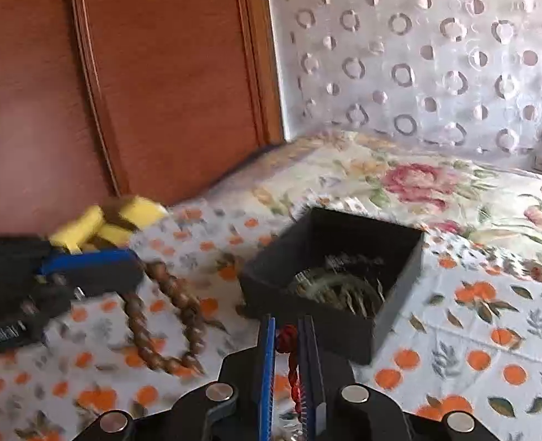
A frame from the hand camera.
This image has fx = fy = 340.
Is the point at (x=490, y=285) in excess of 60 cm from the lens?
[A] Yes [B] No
[B]

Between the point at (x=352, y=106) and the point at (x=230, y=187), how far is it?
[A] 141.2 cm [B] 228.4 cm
[A]

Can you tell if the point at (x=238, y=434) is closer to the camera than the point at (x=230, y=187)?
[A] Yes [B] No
[A]

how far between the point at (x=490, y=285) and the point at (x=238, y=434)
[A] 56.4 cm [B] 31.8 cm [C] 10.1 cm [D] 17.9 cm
[B]

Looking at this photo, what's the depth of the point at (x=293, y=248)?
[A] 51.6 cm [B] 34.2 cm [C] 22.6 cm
[B]

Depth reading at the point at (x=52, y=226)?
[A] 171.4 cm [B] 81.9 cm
[B]

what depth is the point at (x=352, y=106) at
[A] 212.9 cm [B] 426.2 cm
[A]

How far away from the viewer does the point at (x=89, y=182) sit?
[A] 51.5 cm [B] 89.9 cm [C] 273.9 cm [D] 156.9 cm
[B]

